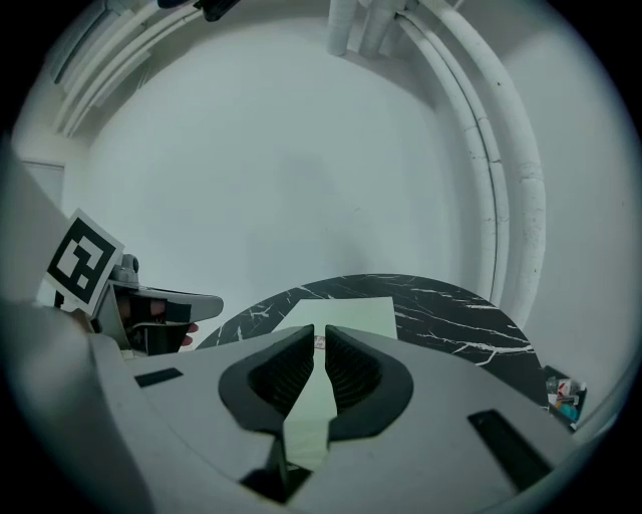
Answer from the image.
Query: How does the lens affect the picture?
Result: It gives a fisheye view with strong curving and dark corners.
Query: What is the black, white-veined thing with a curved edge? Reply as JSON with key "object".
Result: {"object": "marble-patterned tabletop"}
Query: What's the camera depth reading for the sheet near (345, 313), in cm? Number only.
Result: 30.4
Query: Tell me if the spot at pixel (387, 157) is beyond 100 cm from the camera. True or false?
Result: false
Query: Is it more than 34 cm from the camera to the spot at pixel (286, 205)? True or false?
Result: true
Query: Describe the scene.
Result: A gripper with dark, ribbed fingers points at a pale sheet lying on a dark tabletop in a plain white room. Another device with a square black-and-white marker is held by a hand on the left. Thick white pipes run along the wall on the right.
